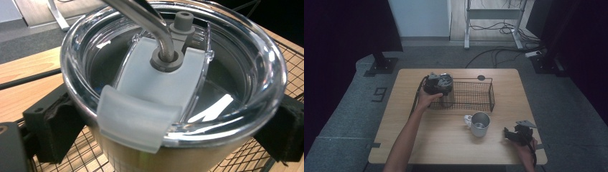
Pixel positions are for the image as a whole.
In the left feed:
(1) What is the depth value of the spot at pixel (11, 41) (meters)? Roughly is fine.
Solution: 1.18 m.
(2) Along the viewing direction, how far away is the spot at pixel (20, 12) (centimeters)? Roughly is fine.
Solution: 138 cm.
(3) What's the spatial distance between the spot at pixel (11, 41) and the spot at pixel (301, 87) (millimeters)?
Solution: 1663 mm.
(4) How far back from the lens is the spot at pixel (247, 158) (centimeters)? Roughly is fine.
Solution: 20 cm.
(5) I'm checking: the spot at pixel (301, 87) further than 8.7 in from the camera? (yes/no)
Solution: Yes.
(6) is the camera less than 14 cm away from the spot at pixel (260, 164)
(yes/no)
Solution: No.
